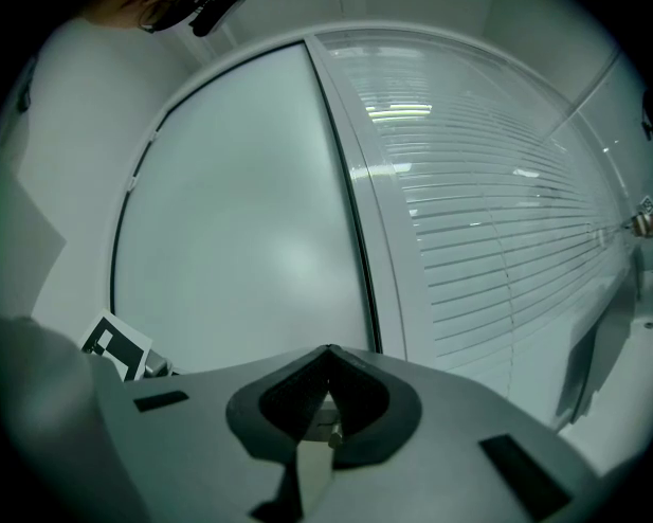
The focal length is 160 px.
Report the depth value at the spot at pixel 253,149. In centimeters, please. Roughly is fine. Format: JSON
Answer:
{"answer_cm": 25}
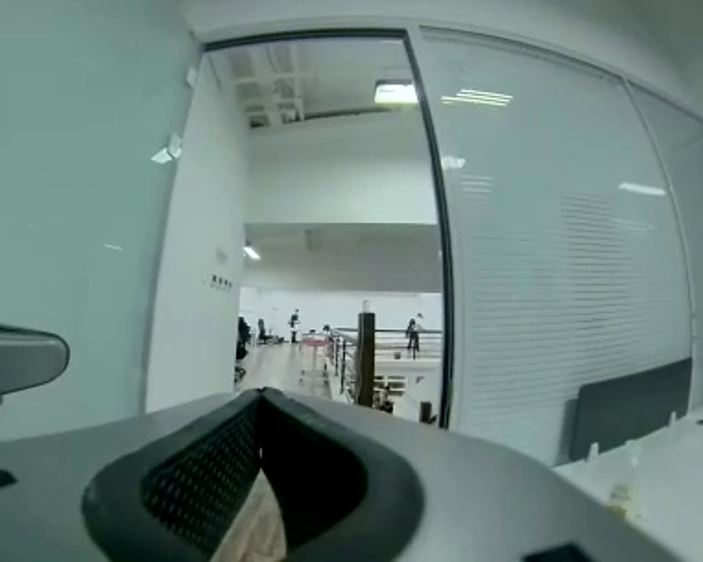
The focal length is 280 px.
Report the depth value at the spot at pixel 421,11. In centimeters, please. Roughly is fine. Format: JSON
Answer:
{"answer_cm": 93}
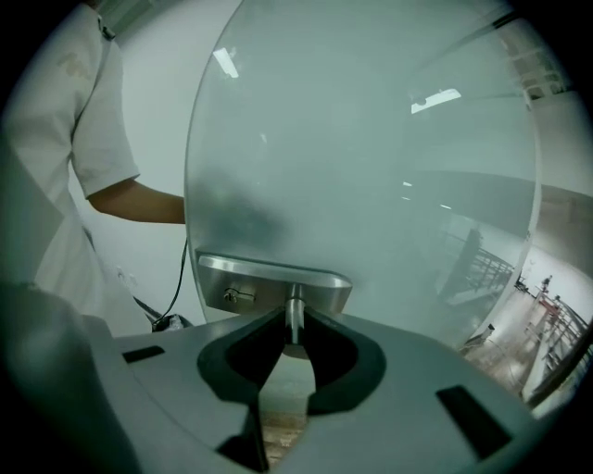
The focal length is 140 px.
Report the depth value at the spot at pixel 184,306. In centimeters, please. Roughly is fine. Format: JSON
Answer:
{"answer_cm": 59}
